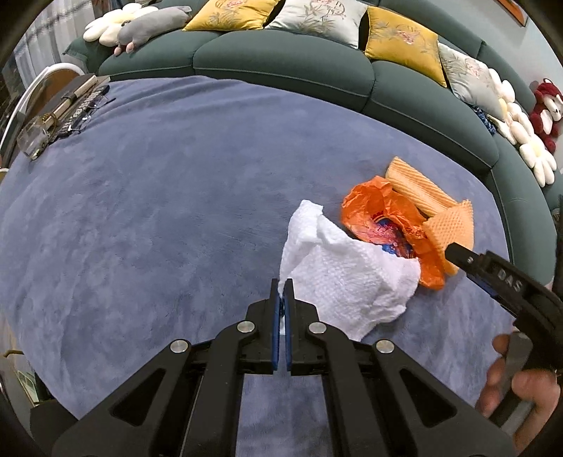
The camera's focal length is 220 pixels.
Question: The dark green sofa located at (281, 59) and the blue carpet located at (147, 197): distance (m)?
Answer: 0.702

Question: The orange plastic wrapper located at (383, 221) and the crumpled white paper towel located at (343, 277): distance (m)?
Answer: 0.104

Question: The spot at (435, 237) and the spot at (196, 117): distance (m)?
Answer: 0.350

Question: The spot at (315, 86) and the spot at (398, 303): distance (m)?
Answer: 0.751

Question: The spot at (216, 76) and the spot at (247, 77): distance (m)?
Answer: 0.133

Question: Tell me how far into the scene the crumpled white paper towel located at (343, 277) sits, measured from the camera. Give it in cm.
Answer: 15.4

